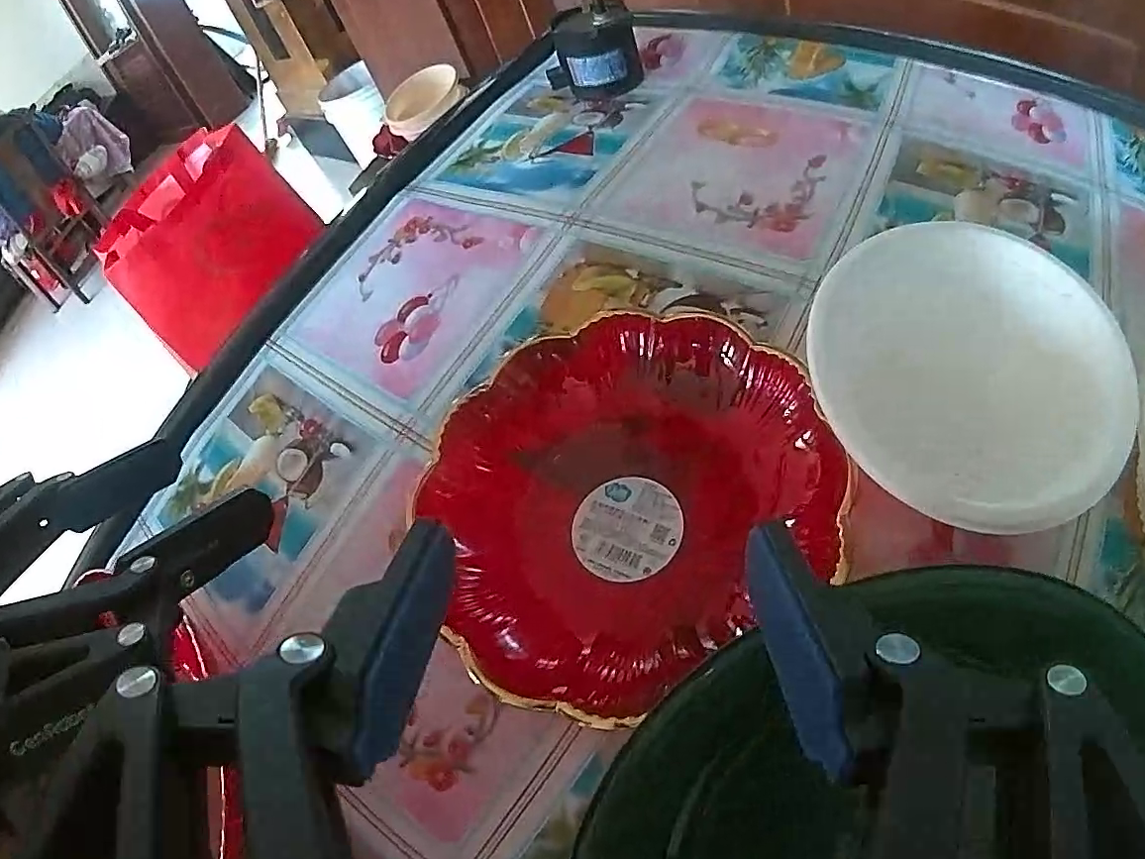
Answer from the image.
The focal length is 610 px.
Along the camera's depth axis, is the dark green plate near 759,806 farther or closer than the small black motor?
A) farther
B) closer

B

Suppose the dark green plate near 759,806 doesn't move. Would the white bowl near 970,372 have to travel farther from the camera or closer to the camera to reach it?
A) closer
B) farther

A

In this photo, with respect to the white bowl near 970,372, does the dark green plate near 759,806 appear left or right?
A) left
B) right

A

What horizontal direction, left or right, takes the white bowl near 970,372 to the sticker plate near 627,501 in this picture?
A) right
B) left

B

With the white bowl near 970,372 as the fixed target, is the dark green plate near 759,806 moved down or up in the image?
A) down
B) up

B

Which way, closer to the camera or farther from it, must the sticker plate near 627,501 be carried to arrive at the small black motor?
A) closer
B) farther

B

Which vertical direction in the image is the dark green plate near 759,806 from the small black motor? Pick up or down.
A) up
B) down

B

